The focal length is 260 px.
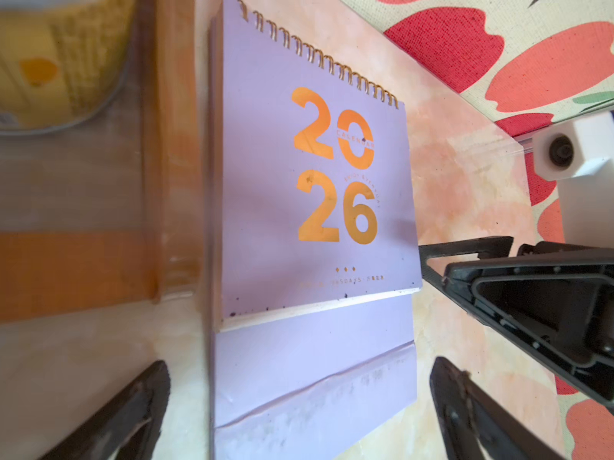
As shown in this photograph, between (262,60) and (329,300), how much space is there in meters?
0.118

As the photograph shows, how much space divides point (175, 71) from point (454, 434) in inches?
5.25

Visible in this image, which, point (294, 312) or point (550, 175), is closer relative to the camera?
point (294, 312)

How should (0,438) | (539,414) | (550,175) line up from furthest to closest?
(539,414) → (550,175) → (0,438)

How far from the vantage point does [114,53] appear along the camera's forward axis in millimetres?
67

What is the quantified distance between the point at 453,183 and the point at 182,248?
29.2cm

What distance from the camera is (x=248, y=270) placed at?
10.7cm

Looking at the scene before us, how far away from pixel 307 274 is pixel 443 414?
0.070 m

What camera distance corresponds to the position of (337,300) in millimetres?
140

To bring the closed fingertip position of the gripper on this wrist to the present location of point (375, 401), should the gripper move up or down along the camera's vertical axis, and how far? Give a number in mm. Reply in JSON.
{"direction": "down", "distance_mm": 51}

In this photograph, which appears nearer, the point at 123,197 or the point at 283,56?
the point at 123,197

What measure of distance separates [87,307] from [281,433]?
0.332 feet

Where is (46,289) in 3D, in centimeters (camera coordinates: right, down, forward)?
(-6.4, 1.4, 6.0)

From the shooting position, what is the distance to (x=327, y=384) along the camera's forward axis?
0.142m

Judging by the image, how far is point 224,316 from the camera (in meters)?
0.098

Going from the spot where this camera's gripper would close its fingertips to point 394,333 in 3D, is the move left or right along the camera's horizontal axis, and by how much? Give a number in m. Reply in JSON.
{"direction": "right", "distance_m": 0.065}

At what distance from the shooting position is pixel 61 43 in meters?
0.048

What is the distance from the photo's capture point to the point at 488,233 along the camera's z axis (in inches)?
13.27

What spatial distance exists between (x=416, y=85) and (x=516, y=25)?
0.142 meters

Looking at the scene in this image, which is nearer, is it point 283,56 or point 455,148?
point 283,56

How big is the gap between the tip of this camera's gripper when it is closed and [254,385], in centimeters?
3.2

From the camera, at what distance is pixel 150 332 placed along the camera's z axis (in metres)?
0.094

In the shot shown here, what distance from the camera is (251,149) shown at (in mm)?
115

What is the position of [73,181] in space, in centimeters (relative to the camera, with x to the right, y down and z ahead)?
(-7.8, -1.5, 8.2)

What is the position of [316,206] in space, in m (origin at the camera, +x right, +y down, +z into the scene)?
(0.005, -0.012, 0.136)

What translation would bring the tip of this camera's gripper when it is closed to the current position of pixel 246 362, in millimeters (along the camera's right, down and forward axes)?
(-23, 6, 18)

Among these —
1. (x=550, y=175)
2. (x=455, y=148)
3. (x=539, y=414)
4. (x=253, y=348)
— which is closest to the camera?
(x=253, y=348)
